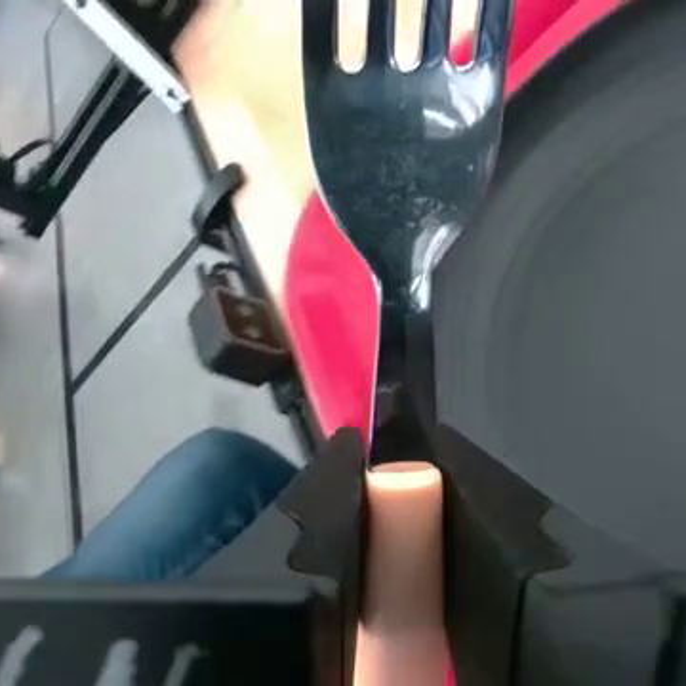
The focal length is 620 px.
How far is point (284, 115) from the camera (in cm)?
43.2
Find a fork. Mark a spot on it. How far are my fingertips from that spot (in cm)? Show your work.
Where the fingertips would meet: pixel (383, 448), depth ≈ 10.9 cm
Fork: pixel (403, 124), depth ≈ 9.3 cm
Ahead = object depth − fingertip depth = 9.3 − 10.9 = -1.6 cm
Right of the fingertips ≈ 0.2 cm
Down from the fingertips ≈ -5.2 cm
Straight-line distance = √(ahead² + right² + down²) = √((-1.6)² + 0.2² + (-5.2)²) = 5.4 cm
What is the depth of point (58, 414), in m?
2.511
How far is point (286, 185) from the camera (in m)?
0.407
